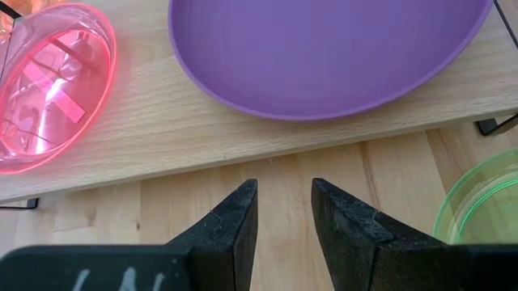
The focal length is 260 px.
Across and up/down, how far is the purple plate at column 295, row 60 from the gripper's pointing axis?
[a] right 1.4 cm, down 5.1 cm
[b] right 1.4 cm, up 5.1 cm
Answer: b
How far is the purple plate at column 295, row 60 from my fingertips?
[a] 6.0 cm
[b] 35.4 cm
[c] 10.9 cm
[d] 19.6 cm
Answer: c
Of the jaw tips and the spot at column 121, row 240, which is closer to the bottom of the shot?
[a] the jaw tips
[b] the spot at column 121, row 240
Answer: b
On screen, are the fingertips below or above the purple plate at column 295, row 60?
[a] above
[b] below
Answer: b
